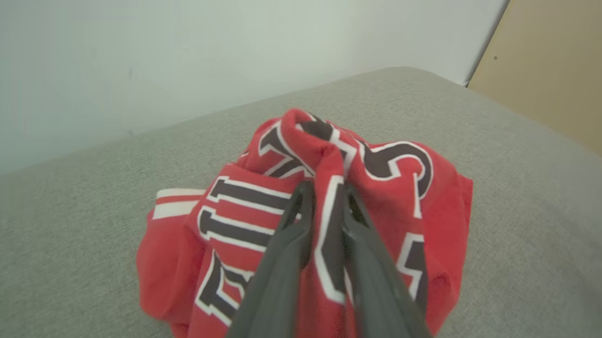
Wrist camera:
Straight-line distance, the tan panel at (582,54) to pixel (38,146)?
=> 1312 mm
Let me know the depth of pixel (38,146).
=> 362 mm
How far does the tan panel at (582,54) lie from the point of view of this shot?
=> 731 mm
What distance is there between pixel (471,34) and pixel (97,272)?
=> 1253 mm
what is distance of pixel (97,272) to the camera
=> 155 mm
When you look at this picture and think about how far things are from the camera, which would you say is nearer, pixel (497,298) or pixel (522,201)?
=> pixel (497,298)
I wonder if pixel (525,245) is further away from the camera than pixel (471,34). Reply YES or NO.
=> NO
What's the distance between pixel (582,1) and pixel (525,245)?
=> 965 mm
